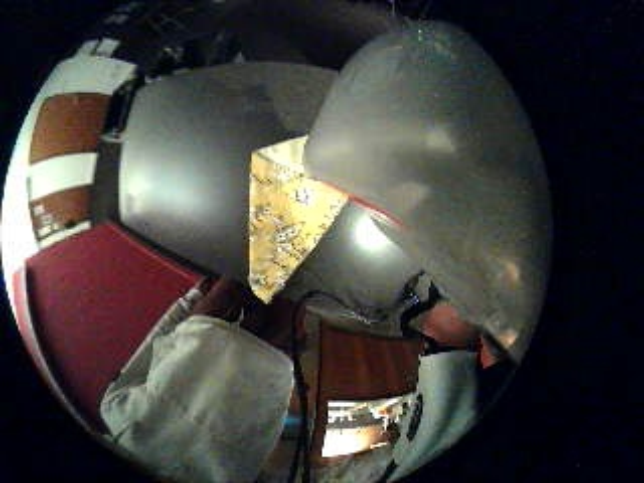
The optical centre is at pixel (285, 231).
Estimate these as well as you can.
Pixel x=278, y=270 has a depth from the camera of 40.3 centimeters.
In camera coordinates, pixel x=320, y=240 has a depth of 38.6 centimeters.
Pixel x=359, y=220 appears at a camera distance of 35.6 centimeters.
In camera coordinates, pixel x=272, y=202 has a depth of 35.8 centimeters.
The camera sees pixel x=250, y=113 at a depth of 31.7 centimeters.
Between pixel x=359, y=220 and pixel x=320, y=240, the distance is 10.6 centimeters.
